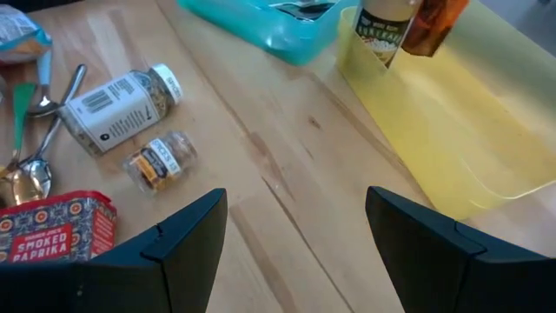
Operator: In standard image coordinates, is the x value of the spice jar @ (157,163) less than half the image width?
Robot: Yes
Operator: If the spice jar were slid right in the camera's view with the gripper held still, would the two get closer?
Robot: Yes
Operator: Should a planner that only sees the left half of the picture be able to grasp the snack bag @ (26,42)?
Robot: Yes
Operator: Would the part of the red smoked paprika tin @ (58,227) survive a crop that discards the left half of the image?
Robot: No
